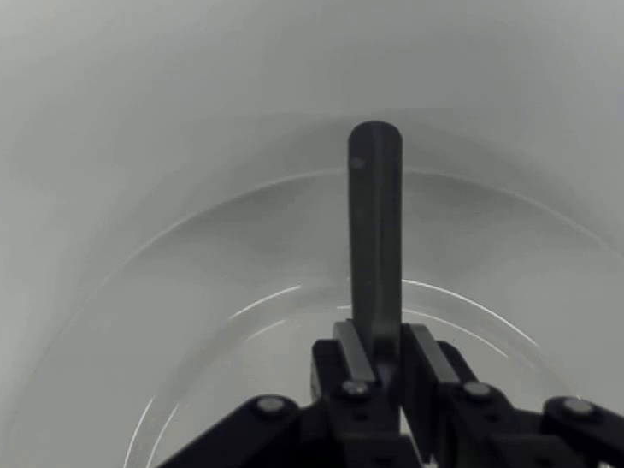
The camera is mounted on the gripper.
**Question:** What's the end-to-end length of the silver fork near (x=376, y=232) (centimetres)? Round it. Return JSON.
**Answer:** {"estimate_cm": 6}

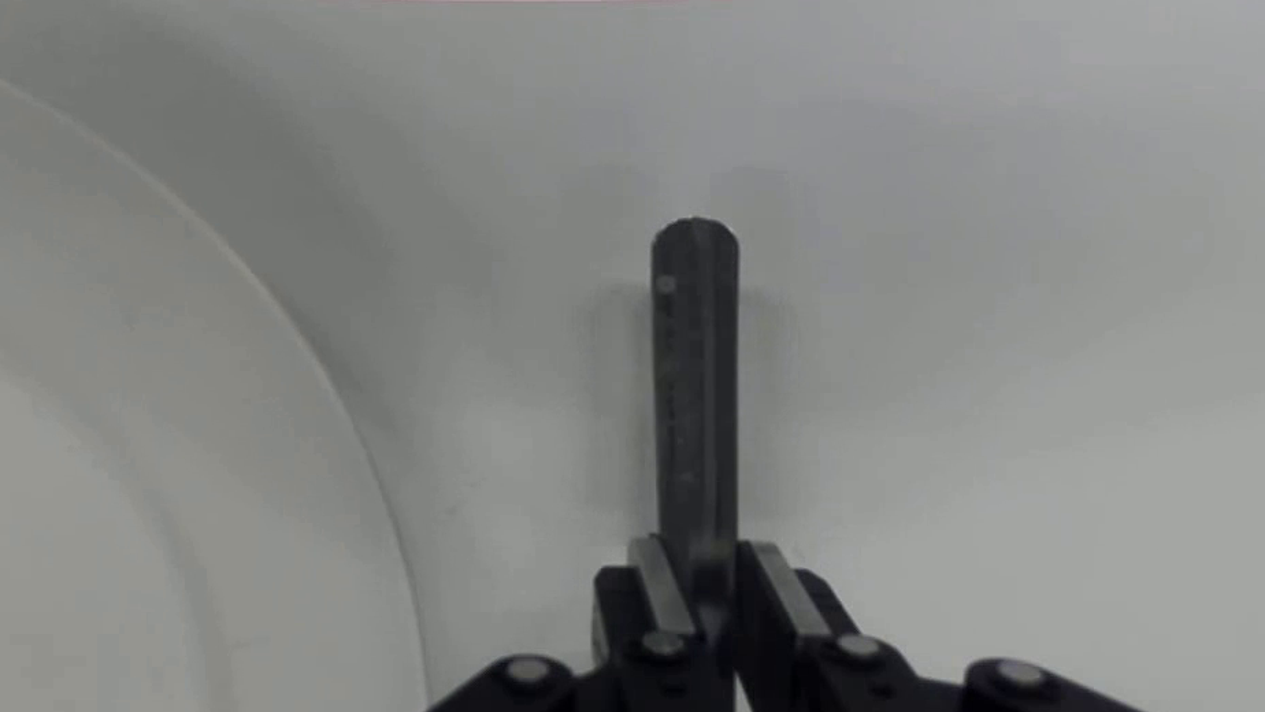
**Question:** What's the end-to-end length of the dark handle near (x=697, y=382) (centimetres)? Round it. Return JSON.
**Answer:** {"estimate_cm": 6}

